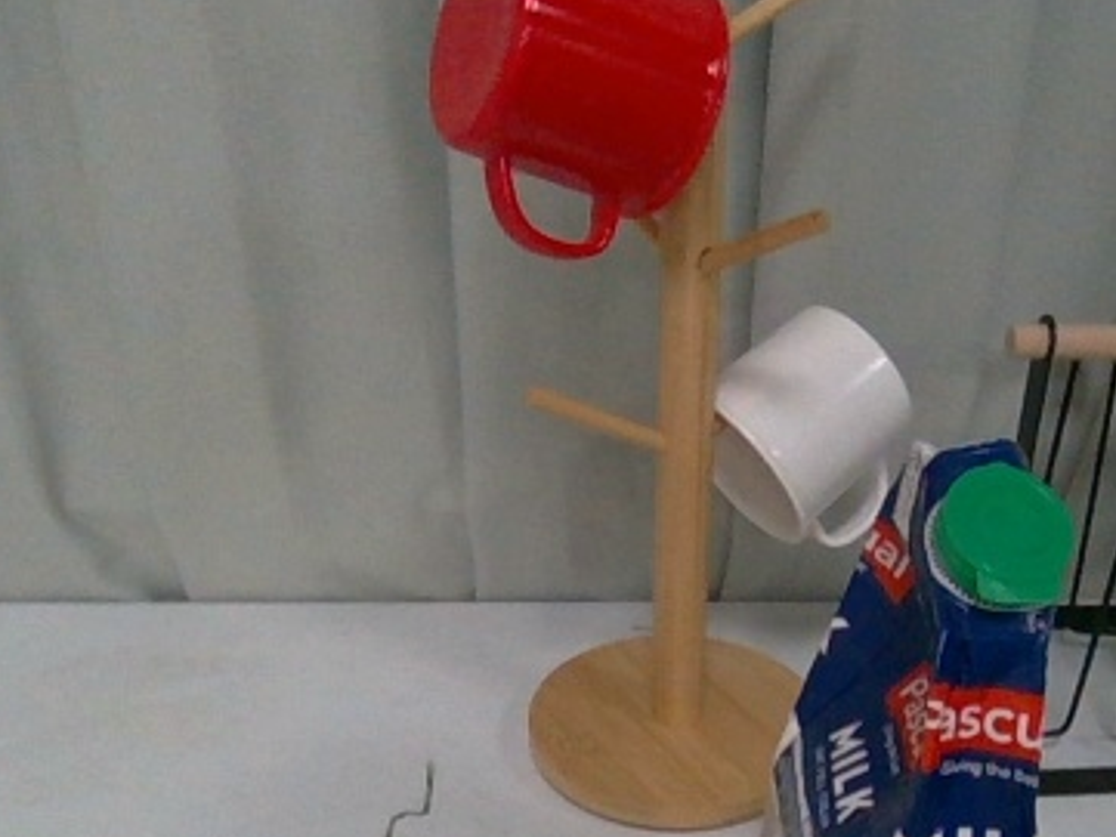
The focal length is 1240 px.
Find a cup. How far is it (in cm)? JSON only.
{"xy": [814, 409], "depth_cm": 46.5}
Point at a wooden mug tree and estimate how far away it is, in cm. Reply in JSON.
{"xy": [656, 727], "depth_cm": 52.7}
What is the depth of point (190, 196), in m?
0.484
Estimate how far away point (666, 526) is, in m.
0.478
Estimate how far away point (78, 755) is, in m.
0.529
